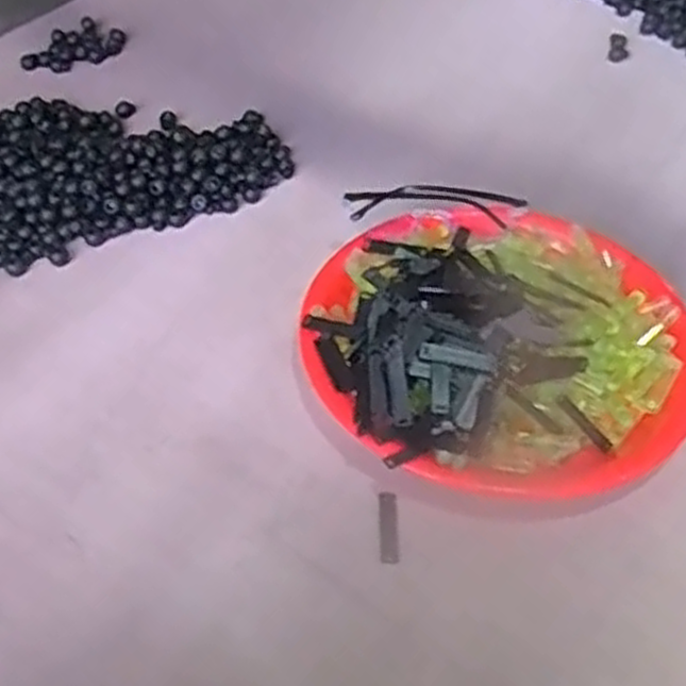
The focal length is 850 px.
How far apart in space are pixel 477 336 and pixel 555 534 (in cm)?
12.9

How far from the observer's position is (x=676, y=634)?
467mm

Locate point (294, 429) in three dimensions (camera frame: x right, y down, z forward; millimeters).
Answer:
(-32, 56, 546)

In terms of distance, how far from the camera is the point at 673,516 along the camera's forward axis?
0.519m

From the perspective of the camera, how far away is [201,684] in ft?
1.390

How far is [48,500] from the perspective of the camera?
0.495m

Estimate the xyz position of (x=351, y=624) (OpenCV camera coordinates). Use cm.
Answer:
(0.5, 15.1, 44.9)

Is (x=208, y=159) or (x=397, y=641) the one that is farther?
(x=208, y=159)

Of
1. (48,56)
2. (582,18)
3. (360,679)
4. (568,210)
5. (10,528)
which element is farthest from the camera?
(582,18)

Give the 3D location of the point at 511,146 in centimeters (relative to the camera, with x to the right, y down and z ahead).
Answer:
(14.9, -17.5, 77.7)

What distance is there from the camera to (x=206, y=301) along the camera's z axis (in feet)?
2.038

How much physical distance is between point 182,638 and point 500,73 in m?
0.643

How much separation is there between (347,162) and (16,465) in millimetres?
397

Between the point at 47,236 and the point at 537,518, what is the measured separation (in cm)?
42.7

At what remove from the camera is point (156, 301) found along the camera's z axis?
62.5 cm

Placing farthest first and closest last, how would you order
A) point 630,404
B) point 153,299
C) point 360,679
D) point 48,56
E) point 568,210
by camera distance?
point 48,56
point 568,210
point 153,299
point 630,404
point 360,679

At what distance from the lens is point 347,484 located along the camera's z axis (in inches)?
20.56

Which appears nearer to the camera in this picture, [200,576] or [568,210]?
[200,576]

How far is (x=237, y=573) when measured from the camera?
0.469 meters

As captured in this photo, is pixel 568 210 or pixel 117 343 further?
pixel 568 210

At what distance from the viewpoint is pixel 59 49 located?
0.876 meters

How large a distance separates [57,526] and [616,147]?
1.913 ft

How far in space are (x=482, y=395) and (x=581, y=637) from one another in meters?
0.149
